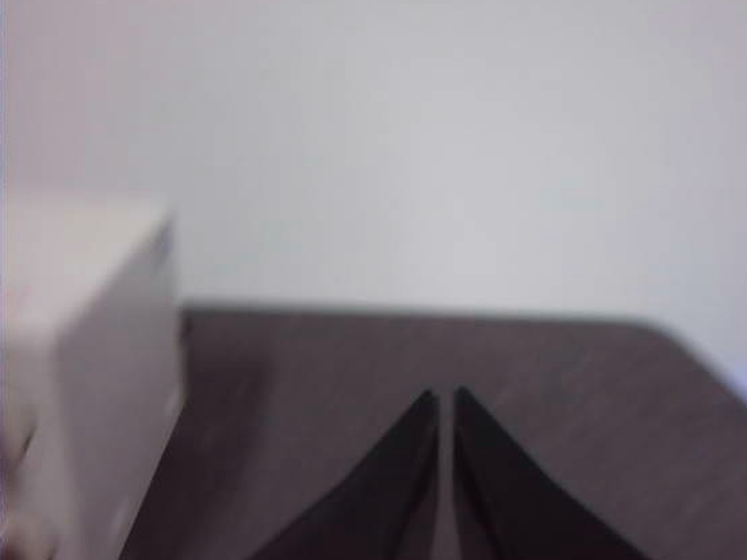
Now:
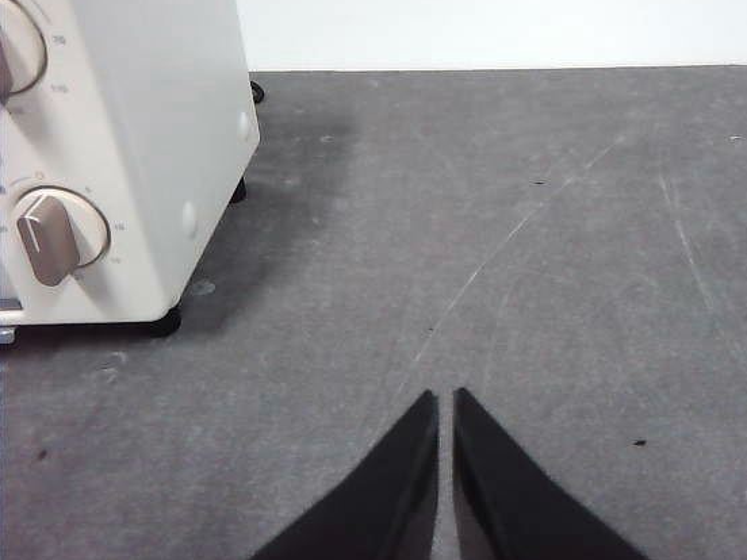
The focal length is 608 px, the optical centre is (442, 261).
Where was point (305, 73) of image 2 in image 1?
[230, 304]
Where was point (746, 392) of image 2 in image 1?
out of view
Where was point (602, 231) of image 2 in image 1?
hidden
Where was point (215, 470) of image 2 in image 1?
out of view
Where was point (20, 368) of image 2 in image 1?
out of view
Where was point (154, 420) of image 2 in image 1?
out of view
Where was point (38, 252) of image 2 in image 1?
out of view
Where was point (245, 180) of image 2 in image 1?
[164, 437]
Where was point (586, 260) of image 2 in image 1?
hidden
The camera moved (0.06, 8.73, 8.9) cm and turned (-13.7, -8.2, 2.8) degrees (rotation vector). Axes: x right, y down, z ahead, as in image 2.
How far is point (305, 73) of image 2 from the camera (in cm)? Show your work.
Same point in image 1: (230, 304)
Lens distortion: small
Without the rotation = (230, 304) rotated by (13.7, 8.2, -2.8) degrees = (321, 167)
Disparity in y = 167 - 73 = 94 px
Pixels from centre = 167 - 261 = -94 px
Depth = (focal length × move down - pixels from centre × move ahead) / disparity = (608 × 8.73 - (-94) × 8.9) / 94 = (5307.84 - (-836.6)) / 94 = 6144.44 / 94 = 65.4 cm
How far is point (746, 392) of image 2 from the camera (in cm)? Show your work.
Same point in image 1: out of view, so can't triangulate
Depth by eye ≈ 27.7 cm
